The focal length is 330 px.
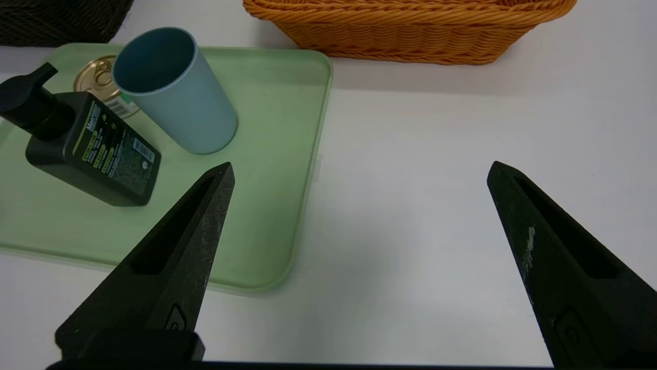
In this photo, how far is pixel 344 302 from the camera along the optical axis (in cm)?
27.3

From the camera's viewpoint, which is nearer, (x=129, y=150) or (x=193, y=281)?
(x=193, y=281)

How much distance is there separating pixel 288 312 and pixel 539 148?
10.65 inches

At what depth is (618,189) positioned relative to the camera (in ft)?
0.934

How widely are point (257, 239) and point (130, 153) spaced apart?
0.463 feet

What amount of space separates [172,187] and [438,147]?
26.8 centimetres

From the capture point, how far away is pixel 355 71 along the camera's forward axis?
14.72 inches

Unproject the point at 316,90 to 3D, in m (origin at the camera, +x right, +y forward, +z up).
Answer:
(-0.016, 0.366, 0.107)

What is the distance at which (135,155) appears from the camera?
0.309 m

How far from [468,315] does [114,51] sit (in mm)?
504

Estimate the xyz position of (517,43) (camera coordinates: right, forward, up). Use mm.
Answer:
(205, 363, 158)

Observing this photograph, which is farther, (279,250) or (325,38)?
(325,38)

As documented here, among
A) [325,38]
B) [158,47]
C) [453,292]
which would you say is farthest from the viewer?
[325,38]

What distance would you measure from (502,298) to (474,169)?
11.4cm

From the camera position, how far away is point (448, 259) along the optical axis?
0.277 meters

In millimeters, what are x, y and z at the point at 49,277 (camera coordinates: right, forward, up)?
(-268, 313, -86)

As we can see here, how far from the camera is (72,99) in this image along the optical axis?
25.9cm

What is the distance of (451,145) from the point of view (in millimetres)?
321

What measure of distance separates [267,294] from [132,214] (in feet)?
0.540

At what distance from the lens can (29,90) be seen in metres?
0.218

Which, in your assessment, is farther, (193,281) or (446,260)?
(446,260)

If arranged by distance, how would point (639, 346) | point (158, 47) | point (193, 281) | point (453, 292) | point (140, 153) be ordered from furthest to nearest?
point (140, 153) → point (158, 47) → point (453, 292) → point (193, 281) → point (639, 346)

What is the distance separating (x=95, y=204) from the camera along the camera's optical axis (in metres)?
0.339
